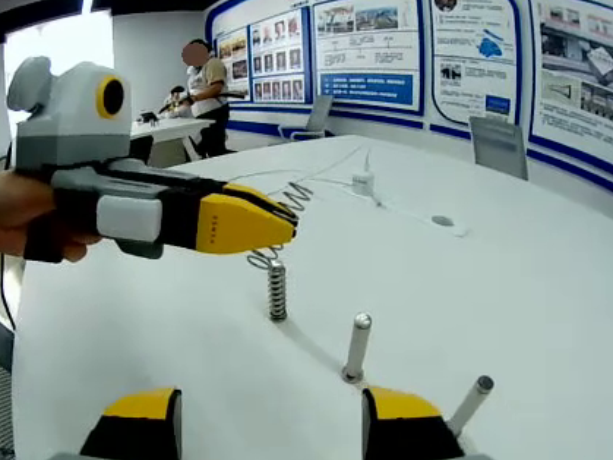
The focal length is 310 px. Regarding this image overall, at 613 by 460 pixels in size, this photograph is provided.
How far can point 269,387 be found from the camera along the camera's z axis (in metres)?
0.201

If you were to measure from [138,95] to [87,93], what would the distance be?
469.6cm

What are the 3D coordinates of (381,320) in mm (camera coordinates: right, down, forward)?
(70, 82, 271)

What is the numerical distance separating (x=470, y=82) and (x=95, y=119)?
226.4 centimetres

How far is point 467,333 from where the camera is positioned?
249 millimetres

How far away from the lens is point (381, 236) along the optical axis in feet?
1.397

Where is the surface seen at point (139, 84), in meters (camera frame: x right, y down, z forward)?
(-2.377, -2.199, 3.690)

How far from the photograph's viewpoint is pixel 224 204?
0.454 feet

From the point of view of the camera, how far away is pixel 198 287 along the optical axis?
12.24 inches

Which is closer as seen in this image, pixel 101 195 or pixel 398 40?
pixel 101 195

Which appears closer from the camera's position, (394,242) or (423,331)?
(423,331)

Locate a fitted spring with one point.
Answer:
[265,260]

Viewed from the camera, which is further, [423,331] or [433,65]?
[433,65]

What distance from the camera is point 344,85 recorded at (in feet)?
8.522

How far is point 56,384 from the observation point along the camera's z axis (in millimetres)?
169

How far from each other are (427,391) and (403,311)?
3.73 inches

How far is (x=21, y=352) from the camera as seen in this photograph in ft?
0.613

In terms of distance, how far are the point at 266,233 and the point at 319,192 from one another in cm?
45.1
